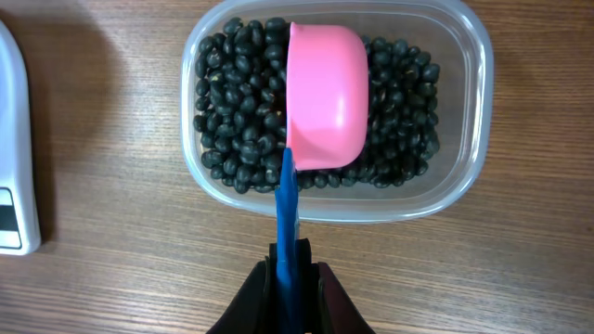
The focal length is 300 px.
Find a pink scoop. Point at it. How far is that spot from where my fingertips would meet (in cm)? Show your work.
Where the fingertips would meet: pixel (293, 277), depth ≈ 9.5 cm
Pink scoop: pixel (327, 65), depth ≈ 13.1 cm
Ahead = object depth - fingertip depth = 13.1 - 9.5 = 3.6 cm
Right of the fingertips ≈ 1.5 cm
Down from the fingertips ≈ -7.9 cm
Straight-line distance = √(ahead² + right² + down²) = √(3.6² + 1.5² + (-7.9)²) = 8.8 cm
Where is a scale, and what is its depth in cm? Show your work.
Pixel: (19, 224)
Opposite edges: (20, 54), (20, 254)
Size in the image = 254 - 54 = 200 px
Real size ≈ 16.9 cm
Distance from the camera = focal length · real size / size in the image = 300 · 16.9 / 200 = 25.4 cm
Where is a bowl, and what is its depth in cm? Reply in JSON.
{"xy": [440, 27], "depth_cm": 15.3}
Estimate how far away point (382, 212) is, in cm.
15.8
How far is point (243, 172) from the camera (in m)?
0.165
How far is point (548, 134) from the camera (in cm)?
20.7
